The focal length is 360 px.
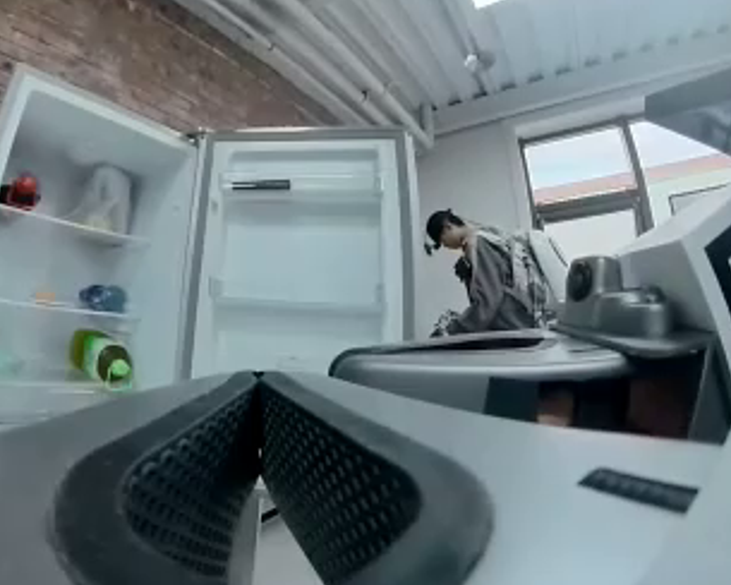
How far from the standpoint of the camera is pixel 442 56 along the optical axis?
7.693 ft

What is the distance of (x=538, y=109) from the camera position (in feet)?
8.970

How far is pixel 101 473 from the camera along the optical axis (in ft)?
0.171

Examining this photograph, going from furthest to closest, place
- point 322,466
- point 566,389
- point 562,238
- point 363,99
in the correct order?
point 562,238, point 363,99, point 566,389, point 322,466

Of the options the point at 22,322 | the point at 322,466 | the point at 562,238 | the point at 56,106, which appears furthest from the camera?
the point at 562,238

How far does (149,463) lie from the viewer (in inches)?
2.41

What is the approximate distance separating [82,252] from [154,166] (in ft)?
1.237

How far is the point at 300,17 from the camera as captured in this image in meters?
1.425

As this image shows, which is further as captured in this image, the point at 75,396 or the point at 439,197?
the point at 439,197

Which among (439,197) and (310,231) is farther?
(439,197)

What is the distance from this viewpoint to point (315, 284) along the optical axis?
72.9 cm

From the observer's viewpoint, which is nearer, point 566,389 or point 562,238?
point 566,389

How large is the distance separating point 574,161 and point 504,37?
123.3cm

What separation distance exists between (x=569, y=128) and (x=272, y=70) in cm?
252.4

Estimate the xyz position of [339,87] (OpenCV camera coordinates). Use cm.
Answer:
(-11.7, -130.5, 208.5)

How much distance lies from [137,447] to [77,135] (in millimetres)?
891

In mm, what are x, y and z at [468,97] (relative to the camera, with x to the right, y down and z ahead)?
(971, -1617, 2879)

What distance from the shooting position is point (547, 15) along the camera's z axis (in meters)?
1.966

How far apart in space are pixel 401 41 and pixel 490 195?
142.9cm

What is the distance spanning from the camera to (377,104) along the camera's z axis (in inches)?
95.56

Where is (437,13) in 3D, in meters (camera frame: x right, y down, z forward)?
(0.572, -1.724, 1.922)

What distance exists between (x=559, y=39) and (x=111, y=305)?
124.10 inches

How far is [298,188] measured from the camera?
0.702 meters
